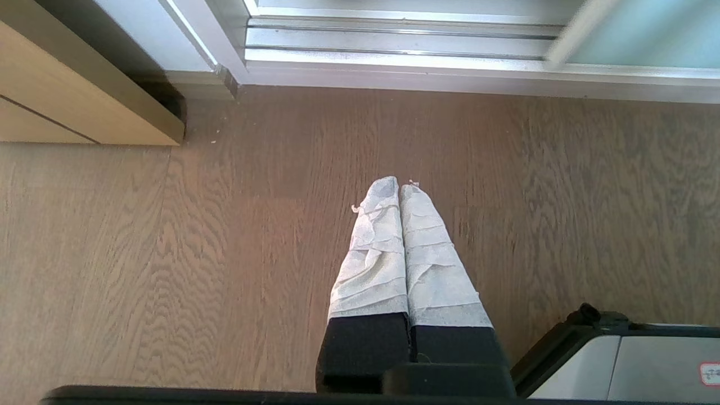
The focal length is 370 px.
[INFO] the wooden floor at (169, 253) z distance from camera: 0.670 m
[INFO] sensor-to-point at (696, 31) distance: 0.541 m
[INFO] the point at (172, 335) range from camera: 0.642 m
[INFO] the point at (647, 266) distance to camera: 0.652 m
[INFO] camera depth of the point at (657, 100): 0.706 m
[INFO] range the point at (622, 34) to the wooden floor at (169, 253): 0.836 m
